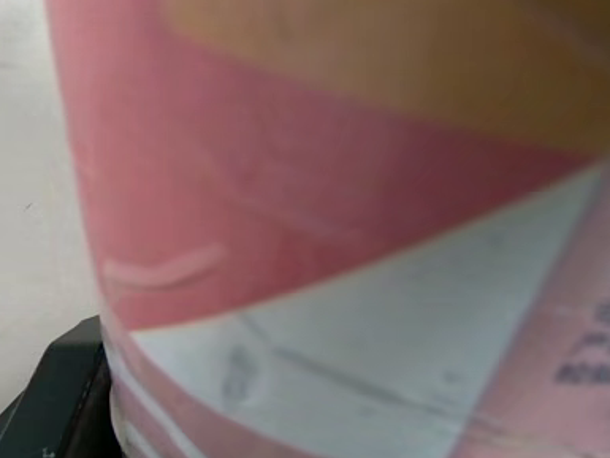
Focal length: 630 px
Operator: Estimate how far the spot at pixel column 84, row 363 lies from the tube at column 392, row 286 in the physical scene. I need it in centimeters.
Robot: 4.0 centimeters.
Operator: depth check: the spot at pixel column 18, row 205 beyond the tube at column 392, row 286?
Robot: Yes.
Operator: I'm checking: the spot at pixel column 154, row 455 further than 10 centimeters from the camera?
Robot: No.
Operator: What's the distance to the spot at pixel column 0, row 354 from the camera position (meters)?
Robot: 0.095 meters.
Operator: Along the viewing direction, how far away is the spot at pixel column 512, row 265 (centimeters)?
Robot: 5.1 centimeters.
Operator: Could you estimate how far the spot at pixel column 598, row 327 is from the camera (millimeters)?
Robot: 54 millimeters.
